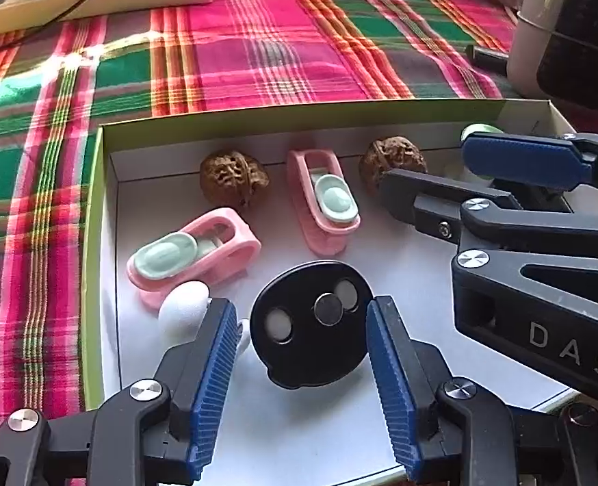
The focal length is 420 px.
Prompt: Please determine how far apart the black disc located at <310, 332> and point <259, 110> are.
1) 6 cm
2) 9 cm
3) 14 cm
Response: 2)

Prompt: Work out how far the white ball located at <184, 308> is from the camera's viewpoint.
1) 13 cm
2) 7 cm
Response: 1)

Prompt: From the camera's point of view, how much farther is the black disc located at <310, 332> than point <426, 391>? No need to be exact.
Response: 5 cm

